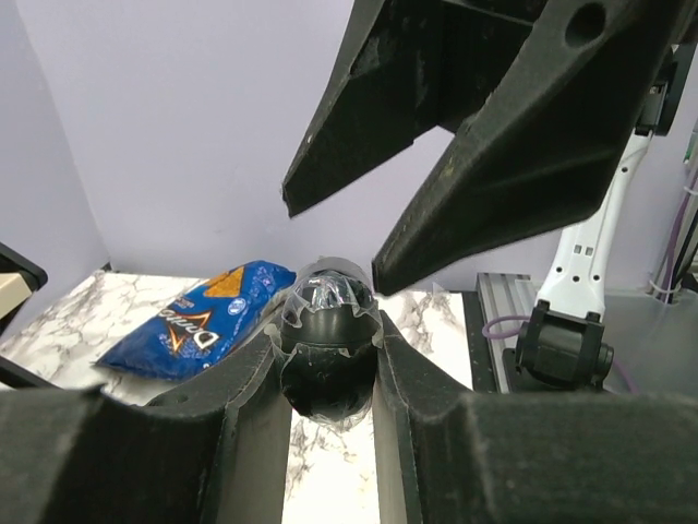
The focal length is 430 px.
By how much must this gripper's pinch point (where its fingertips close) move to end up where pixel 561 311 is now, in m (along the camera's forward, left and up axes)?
(0.282, -0.218, -0.026)

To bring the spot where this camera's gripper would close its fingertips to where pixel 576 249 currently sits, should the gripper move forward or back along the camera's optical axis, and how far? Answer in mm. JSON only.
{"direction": "forward", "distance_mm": 279}

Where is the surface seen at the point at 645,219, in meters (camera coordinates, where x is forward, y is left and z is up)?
(0.669, -0.464, 0.075)

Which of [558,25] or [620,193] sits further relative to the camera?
[620,193]

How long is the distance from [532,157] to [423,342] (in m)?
0.535

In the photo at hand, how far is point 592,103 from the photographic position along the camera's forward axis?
0.113m

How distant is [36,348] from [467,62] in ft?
2.430

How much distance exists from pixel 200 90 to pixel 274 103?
12.4 centimetres

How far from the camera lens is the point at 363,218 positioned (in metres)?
0.749

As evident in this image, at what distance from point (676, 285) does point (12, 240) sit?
3.520ft

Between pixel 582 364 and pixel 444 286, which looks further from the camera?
pixel 444 286

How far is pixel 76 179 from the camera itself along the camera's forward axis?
2.596ft

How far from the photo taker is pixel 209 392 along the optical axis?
0.078 metres

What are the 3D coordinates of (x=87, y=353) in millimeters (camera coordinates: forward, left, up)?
(629, 393, -128)

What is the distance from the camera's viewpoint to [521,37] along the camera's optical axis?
0.137 meters

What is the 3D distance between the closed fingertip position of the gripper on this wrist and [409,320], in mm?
543

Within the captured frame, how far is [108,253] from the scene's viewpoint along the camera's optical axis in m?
0.880

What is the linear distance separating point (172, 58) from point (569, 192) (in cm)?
70.1

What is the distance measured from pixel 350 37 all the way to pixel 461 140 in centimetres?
6.2

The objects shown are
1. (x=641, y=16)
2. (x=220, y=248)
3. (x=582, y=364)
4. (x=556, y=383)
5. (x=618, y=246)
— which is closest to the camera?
(x=641, y=16)

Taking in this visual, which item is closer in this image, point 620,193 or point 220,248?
point 620,193

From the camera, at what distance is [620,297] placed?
2.314 feet

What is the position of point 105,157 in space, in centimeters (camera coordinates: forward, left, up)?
(76.9, 44.8, 19.9)

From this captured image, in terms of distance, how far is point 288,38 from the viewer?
0.623 metres

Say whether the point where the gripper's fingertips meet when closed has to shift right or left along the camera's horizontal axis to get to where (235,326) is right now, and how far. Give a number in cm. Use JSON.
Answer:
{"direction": "left", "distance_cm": 16.0}

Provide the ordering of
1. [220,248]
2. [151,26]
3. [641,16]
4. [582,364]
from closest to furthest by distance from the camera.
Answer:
[641,16], [582,364], [151,26], [220,248]

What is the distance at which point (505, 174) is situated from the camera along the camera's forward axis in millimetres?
118
